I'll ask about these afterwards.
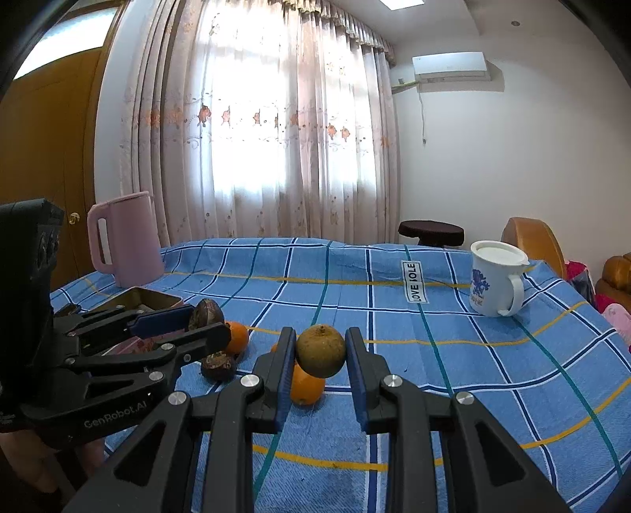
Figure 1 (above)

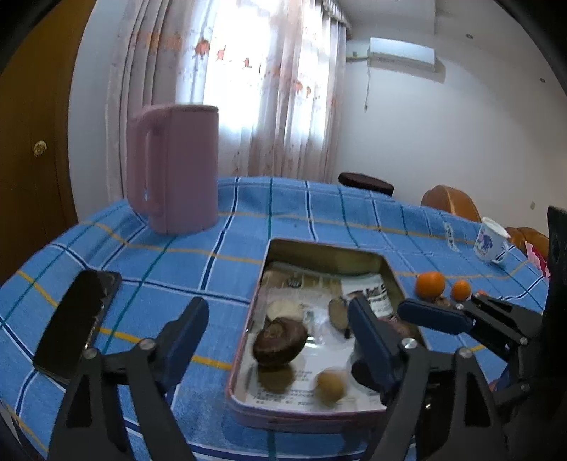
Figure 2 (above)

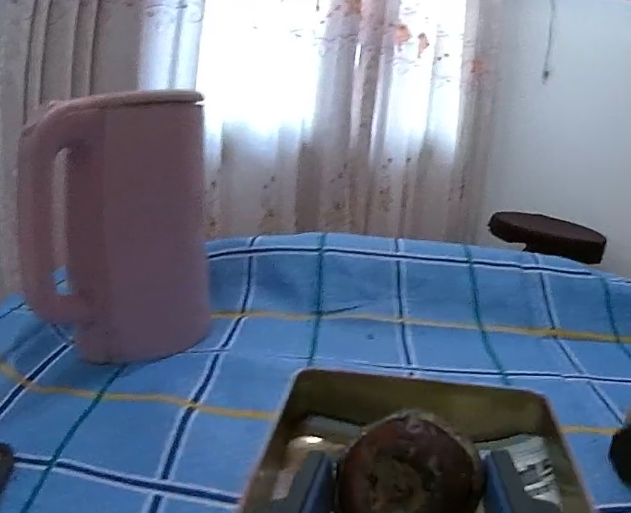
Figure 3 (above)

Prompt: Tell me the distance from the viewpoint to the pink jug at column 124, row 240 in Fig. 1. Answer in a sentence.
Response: The distance from the camera to the pink jug at column 124, row 240 in Fig. 1 comes out to 41.3 centimeters.

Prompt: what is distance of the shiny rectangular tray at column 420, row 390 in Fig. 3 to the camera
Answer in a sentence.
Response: The shiny rectangular tray at column 420, row 390 in Fig. 3 lies at roughly 24.4 centimeters from the camera.

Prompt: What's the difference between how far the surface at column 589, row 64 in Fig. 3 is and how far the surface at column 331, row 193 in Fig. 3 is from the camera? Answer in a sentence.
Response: Measured from the camera, the surface at column 589, row 64 in Fig. 3 sits behind the surface at column 331, row 193 in Fig. 3 by 59.1 centimeters.

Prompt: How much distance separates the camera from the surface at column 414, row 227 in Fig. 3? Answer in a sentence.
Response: The camera sees the surface at column 414, row 227 in Fig. 3 at a depth of 215.7 centimeters.

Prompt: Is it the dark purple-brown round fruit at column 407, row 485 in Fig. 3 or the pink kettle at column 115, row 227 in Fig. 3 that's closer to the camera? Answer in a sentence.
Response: Weighing the dark purple-brown round fruit at column 407, row 485 in Fig. 3 against the pink kettle at column 115, row 227 in Fig. 3 for camera distance, the nearer is the dark purple-brown round fruit.

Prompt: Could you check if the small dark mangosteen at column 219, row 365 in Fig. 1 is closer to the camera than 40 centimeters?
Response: yes

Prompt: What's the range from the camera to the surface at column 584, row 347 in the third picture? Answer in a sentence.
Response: The distance from the camera to the surface at column 584, row 347 in the third picture comes out to 37.6 centimeters.

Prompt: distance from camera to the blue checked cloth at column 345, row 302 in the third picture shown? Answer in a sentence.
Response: The blue checked cloth at column 345, row 302 in the third picture shown is at a depth of 43.5 centimeters.

